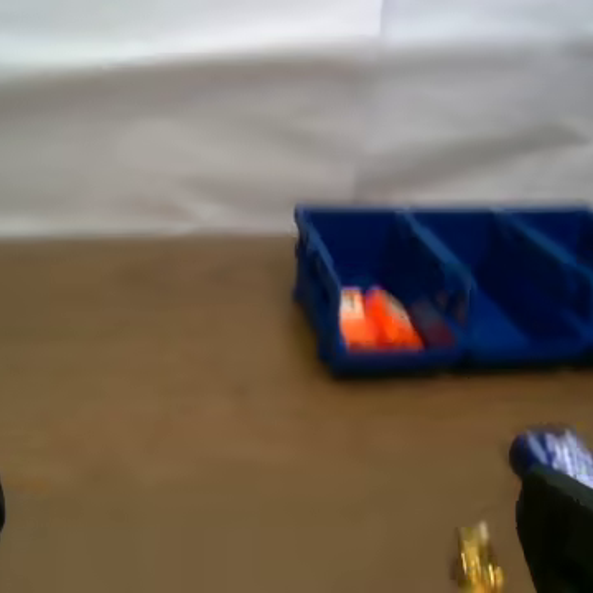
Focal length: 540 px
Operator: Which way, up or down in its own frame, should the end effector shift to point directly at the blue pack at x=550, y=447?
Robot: down
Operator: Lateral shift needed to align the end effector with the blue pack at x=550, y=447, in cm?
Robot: 16.9 cm to the right
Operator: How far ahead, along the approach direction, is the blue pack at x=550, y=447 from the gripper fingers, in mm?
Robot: ~184 mm
